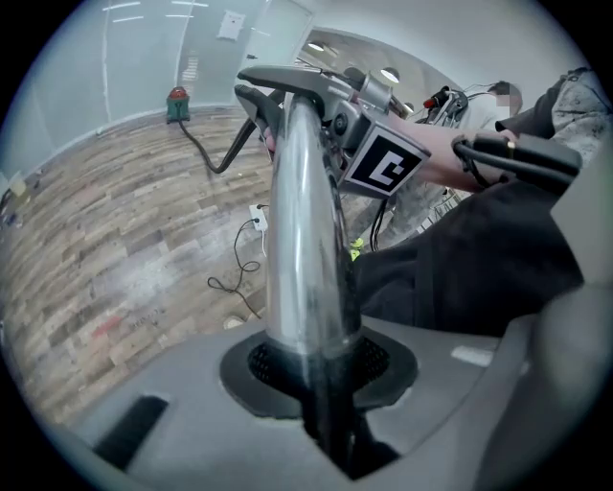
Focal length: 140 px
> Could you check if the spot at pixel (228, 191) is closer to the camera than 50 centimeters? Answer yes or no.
no
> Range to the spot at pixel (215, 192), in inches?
approx. 38.9 inches
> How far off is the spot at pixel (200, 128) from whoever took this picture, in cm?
approx. 128.3 centimeters
